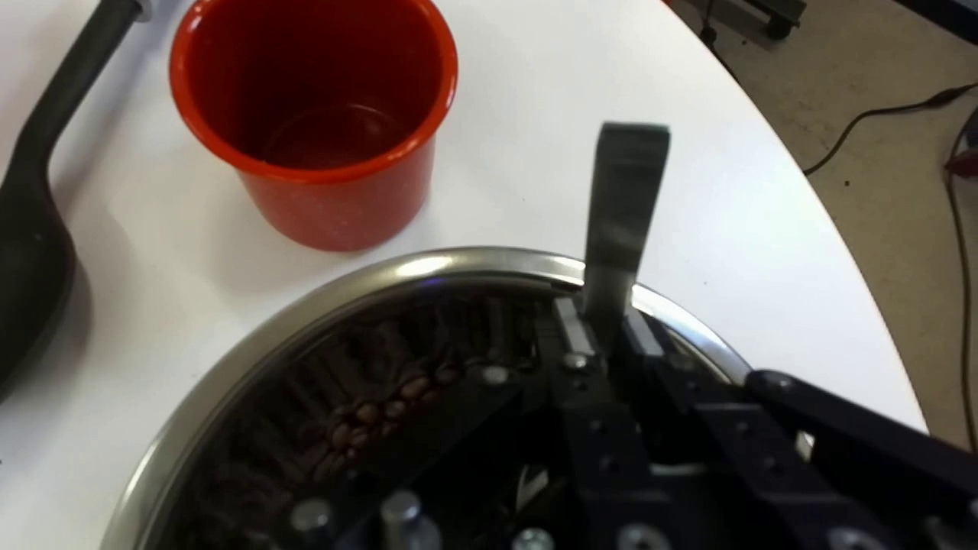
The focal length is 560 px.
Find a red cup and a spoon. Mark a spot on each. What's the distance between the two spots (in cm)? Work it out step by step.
Red cup: at (343, 184), depth ~ 17.4 cm
Spoon: at (626, 206), depth ~ 13.3 cm
Difference across the image ~ 7.8 cm
Depth difference = 17.4 - 13.3 = 4.1 cm
Straight-line distance = sqrt(difference across the image**2 + depth difference**2) = sqrt(7.8**2 + 4.1**2) = 8.8 cm
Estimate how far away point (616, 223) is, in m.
0.136
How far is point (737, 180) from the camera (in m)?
0.285
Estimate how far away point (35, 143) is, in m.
0.226
